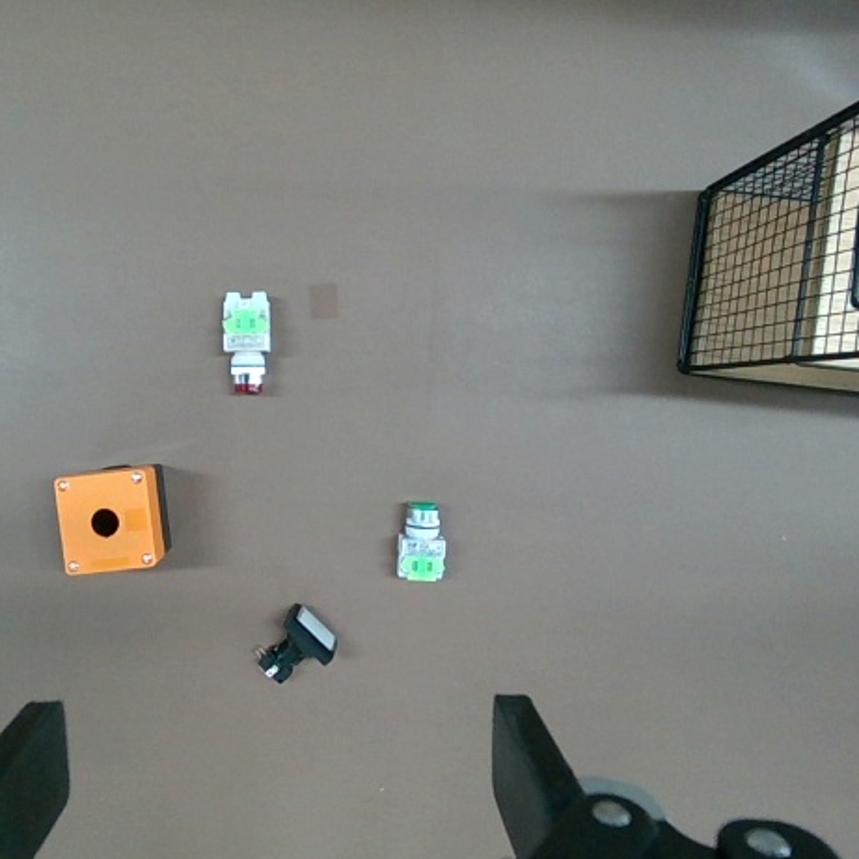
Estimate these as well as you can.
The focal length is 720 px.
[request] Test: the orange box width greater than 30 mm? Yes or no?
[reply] Yes
